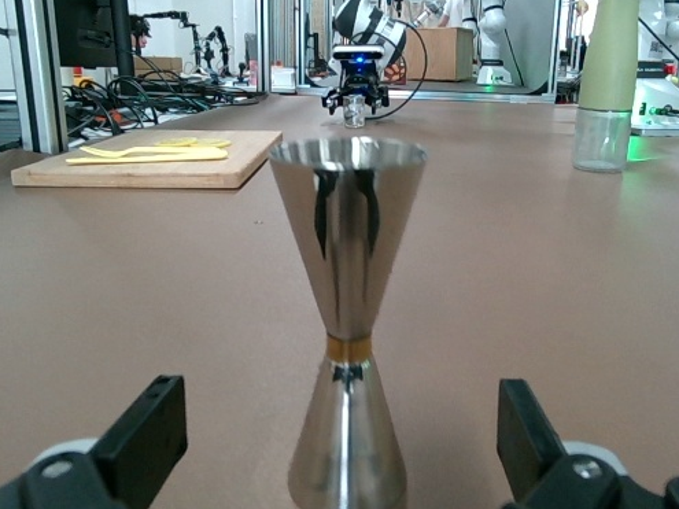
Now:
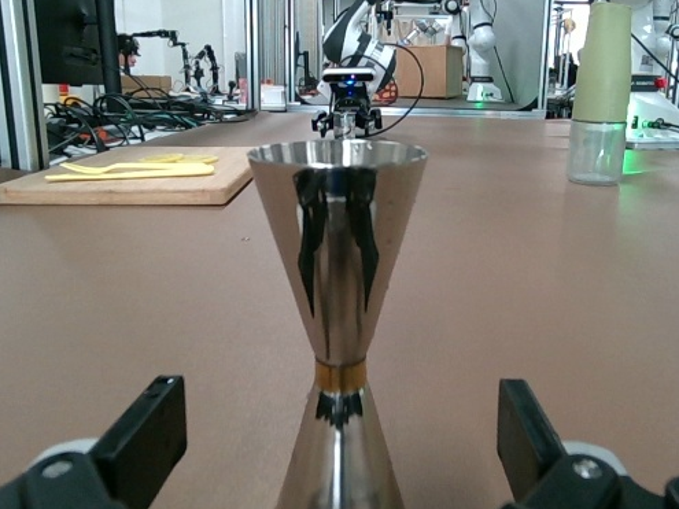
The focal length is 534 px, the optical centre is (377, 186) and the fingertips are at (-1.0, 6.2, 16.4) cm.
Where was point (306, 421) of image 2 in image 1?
[318, 389]
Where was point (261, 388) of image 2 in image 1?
[276, 361]
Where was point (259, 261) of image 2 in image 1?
[272, 244]
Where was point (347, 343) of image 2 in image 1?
[355, 320]
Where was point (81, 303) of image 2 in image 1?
[106, 282]
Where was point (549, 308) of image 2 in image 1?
[548, 292]
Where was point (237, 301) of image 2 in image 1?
[252, 281]
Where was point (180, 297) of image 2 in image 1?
[198, 276]
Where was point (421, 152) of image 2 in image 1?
[422, 152]
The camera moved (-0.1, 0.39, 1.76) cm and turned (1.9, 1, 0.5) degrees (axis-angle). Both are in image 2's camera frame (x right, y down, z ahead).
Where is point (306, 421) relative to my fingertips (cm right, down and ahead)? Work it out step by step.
Match in image 1: (318, 389)
Lens distortion: small, but the parallax is too slight for a reliable depth
Depth ≈ 15.4 cm
Right of the camera = (x - centre x) × depth / focal length = (306 - 377) × 15.4 / 534 = -2.0 cm
Down from the camera = (y - centre y) × depth / focal length = (421 - 186) × 15.4 / 534 = 6.8 cm
From the fingertips = (right, down, depth) - fingertips = (-2.0, 6.8, 15.4) - (-1.0, 6.2, 16.4) = (-1.0, 0.6, -1.0) cm
Is that point where the fingertips would close? yes
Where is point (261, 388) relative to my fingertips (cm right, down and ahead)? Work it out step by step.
Match in image 1: (276, 361)
Lens distortion: small
Without the rotation = (276, 361) rotated by (-1.9, -1, -0.5) degrees = (267, 382)
Disparity in x = 267 - 261 = 6 px, too small to triangulate
Depth ≈ 23.2 cm
Right of the camera = (x - centre x) × depth / focal length = (261 - 377) × 23.2 / 534 = -5.0 cm
Down from the camera = (y - centre y) × depth / focal length = (388 - 186) × 23.2 / 534 = 8.8 cm
From the fingertips = (right, down, depth) - fingertips = (-5.0, 8.8, 23.2) - (-1.0, 6.2, 16.4) = (-4.0, 2.6, 6.8) cm
Is that point where the fingertips would close? no
